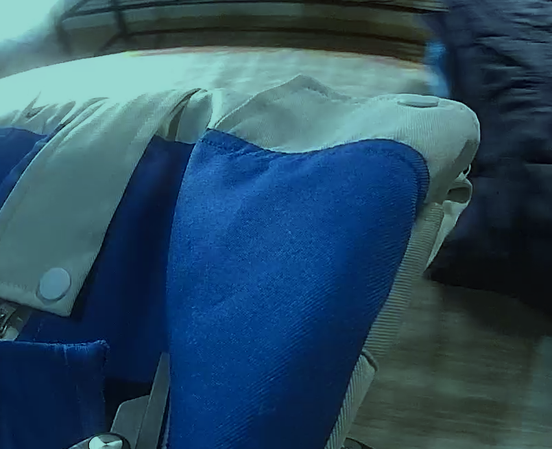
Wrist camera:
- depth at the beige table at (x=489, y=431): 18.7 cm
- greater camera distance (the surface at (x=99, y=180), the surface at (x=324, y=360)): the surface at (x=99, y=180)
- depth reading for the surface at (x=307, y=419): 7.2 cm
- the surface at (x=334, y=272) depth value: 8.2 cm
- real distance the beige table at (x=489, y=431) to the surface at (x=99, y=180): 23.0 cm
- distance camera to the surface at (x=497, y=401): 19.7 cm
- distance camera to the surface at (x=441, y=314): 23.9 cm
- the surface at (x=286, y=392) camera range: 7.2 cm
